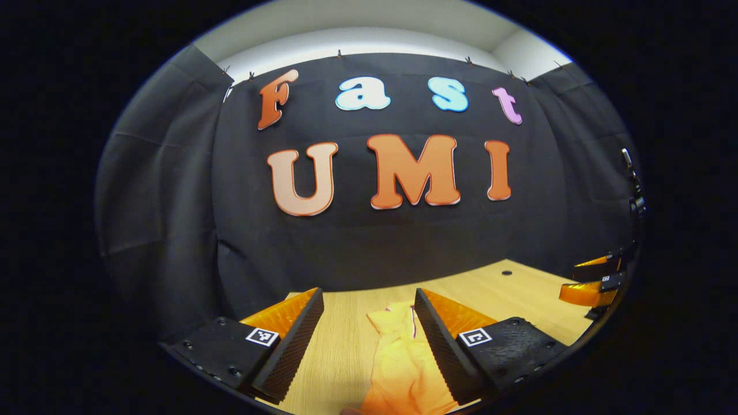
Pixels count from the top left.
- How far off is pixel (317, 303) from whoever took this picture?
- 12cm
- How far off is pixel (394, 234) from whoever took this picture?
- 72cm
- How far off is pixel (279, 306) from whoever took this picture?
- 10cm
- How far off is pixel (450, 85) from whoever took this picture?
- 63cm
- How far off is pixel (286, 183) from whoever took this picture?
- 67cm
